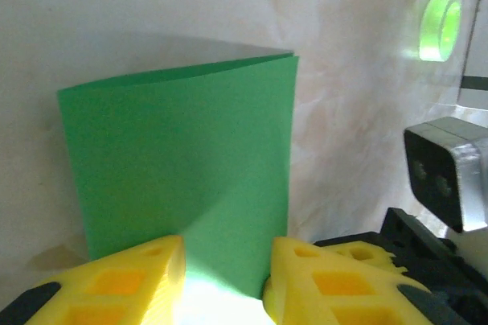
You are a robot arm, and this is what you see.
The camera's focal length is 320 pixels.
Query: Tell me the sideways offset of the green paper at [179, 151] relative to the end effector.
Result: 1.5 cm left
Query: What's the approach distance from the fingertips to the green paper at [179, 151]?
Result: approximately 1.4 cm
